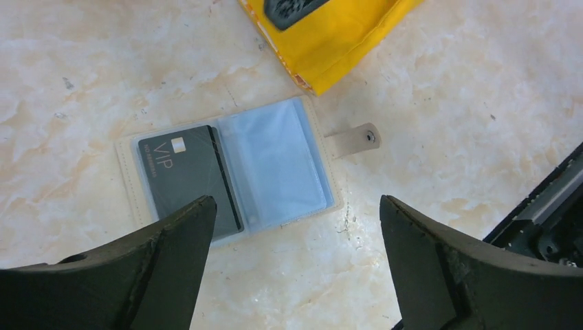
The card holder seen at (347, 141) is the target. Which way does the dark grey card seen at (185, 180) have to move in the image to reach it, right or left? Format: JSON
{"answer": "right"}

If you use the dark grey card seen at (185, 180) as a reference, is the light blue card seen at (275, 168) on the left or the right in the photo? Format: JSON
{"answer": "right"}

